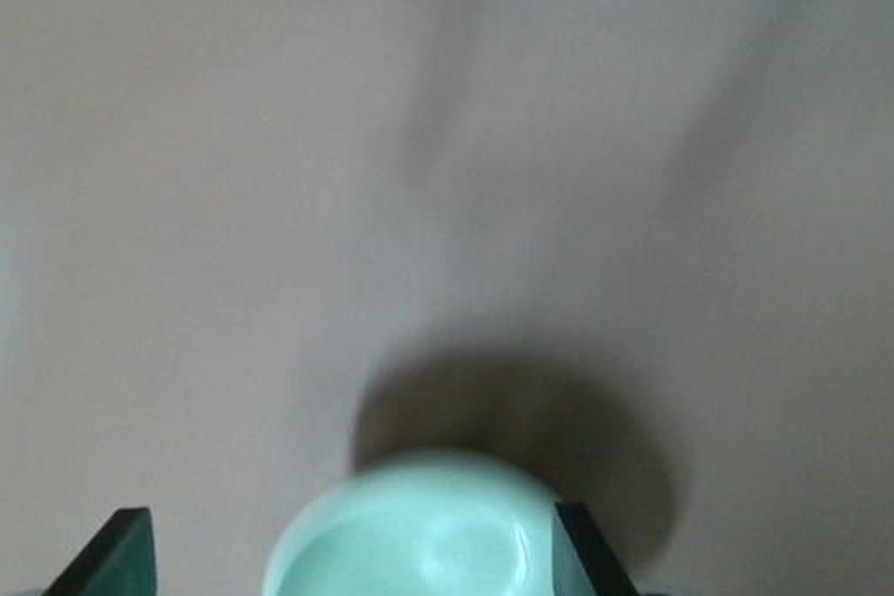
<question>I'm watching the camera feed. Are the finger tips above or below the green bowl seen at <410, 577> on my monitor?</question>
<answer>Above.</answer>
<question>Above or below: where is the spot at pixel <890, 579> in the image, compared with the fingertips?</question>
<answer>Below.</answer>
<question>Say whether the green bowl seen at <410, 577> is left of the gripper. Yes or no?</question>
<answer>No.</answer>
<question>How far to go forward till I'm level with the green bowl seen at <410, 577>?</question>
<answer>9.6 centimeters.</answer>
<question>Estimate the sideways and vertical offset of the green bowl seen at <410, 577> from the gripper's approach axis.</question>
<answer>Right 1.5 centimeters, down 7.6 centimeters.</answer>
